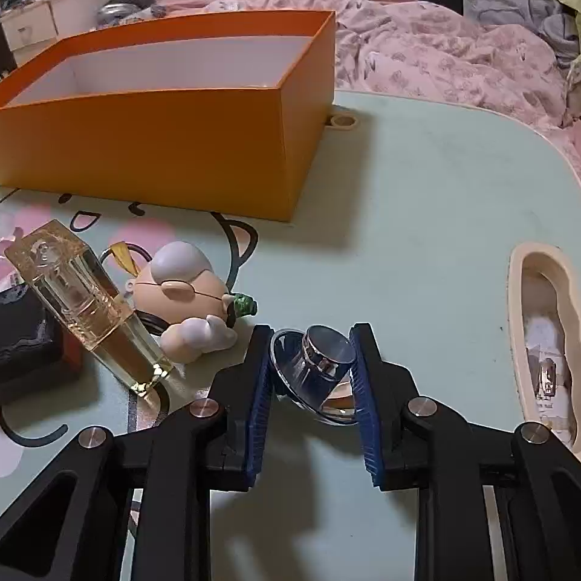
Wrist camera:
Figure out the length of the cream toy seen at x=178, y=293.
40 millimetres
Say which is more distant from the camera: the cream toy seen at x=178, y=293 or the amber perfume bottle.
the cream toy
